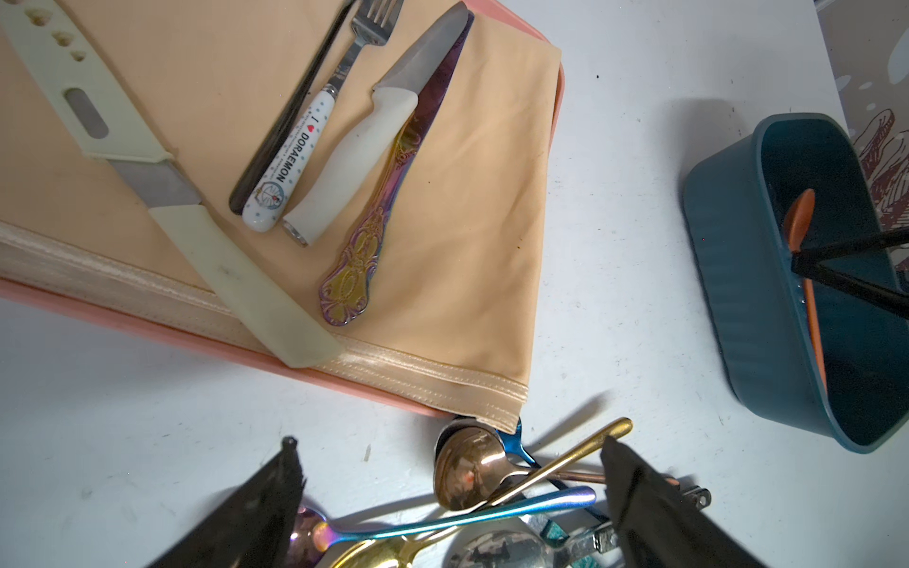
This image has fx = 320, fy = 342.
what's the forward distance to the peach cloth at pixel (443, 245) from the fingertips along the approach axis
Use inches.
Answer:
5 inches.
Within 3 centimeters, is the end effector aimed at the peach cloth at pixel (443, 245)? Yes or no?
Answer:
Yes.
